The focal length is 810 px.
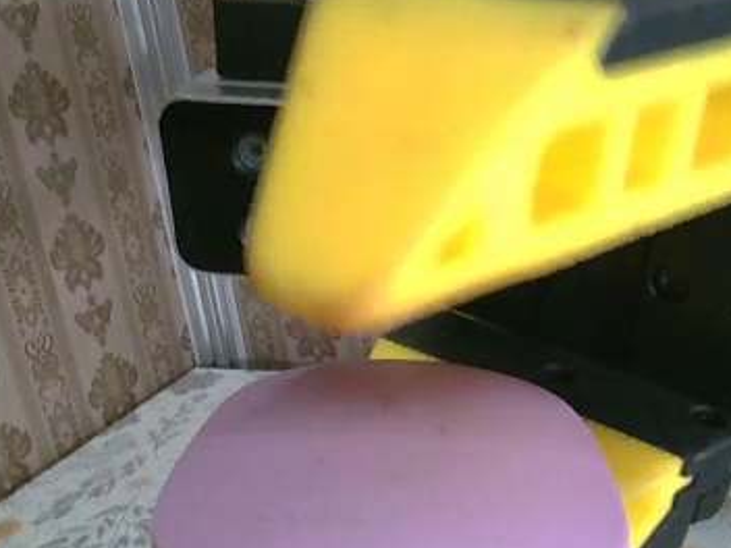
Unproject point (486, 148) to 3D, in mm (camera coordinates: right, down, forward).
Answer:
(10, -11, 70)

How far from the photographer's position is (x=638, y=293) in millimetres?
142

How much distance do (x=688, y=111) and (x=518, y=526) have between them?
0.158ft

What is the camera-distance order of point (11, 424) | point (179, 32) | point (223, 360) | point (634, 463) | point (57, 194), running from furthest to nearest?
1. point (223, 360)
2. point (179, 32)
3. point (57, 194)
4. point (11, 424)
5. point (634, 463)

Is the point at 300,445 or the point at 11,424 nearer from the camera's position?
the point at 300,445

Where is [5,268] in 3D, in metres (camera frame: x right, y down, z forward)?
(-0.299, -0.004, 0.675)

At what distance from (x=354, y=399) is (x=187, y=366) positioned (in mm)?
831

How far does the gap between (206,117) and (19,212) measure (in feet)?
1.913

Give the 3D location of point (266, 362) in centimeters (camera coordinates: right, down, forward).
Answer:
(-11.0, 9.9, 90.1)

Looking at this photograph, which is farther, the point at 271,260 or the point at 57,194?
the point at 57,194

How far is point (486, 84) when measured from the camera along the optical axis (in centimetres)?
7.2

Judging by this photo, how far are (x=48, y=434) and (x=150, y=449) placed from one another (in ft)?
0.307

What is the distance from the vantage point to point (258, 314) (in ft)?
2.915

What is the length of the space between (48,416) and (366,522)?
713 millimetres

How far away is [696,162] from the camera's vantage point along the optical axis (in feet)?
0.293

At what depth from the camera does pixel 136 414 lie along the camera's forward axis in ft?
2.530

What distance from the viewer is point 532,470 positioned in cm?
6.8

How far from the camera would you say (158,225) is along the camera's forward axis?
848mm

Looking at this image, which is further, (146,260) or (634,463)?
(146,260)

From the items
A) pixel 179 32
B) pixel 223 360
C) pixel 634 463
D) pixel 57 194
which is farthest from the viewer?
pixel 223 360

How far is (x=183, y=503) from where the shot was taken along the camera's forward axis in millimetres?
64

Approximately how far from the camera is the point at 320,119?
78 mm

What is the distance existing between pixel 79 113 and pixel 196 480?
0.749 m
